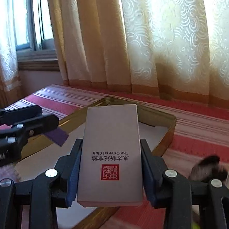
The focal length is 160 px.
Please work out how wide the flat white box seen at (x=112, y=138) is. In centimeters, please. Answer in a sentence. The real-world width of the flat white box seen at (x=112, y=138) is close to 3.9 cm.
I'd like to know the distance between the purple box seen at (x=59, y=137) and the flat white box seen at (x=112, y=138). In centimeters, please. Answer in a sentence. The purple box seen at (x=59, y=137) and the flat white box seen at (x=112, y=138) are 10.0 cm apart.
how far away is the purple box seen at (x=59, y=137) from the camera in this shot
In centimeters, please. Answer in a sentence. The distance between the camera and the purple box seen at (x=59, y=137) comes out to 18.2 cm.
